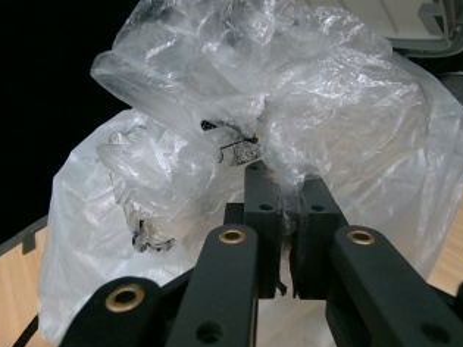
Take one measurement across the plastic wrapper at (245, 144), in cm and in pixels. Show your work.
Actual span ≈ 25.7 cm
Edge pixels: (54, 180), (459, 105)
Span in the image = √((459 − 54)² + (180 − 105)²) = 412 px
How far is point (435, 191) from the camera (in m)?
0.174
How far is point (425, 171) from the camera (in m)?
0.165
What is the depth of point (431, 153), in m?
0.174
